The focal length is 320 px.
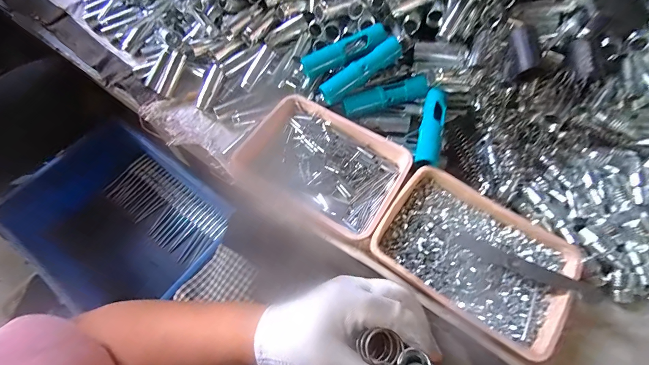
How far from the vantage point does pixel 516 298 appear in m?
0.35

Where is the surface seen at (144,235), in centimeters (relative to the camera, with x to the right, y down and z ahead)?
(-40.9, 12.0, 72.9)

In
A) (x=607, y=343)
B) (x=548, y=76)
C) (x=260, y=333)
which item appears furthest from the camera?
(x=548, y=76)

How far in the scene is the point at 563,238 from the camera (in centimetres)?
37.1

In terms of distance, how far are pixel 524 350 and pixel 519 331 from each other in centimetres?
1.9

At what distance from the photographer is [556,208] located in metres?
0.38

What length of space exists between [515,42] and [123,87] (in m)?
0.57

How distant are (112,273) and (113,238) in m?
0.08

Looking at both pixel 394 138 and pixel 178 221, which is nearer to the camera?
pixel 394 138

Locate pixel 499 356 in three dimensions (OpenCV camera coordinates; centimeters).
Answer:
(18.3, 18.1, 33.5)

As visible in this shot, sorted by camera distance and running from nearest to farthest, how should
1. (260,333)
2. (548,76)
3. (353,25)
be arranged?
(260,333) → (548,76) → (353,25)

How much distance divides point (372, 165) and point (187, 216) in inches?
19.99

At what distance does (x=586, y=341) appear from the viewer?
35.0 cm

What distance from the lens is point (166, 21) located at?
51.6 centimetres

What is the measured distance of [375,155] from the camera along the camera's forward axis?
1.420ft

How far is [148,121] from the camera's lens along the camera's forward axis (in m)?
0.48

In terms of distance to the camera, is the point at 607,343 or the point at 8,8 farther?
the point at 8,8

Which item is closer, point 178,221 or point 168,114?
point 168,114

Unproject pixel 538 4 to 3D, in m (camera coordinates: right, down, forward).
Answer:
(0.290, -0.241, 0.434)

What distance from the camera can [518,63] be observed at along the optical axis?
1.309ft

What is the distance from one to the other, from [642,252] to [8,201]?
1.01 metres

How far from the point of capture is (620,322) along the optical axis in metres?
0.36

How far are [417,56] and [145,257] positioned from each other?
677 millimetres
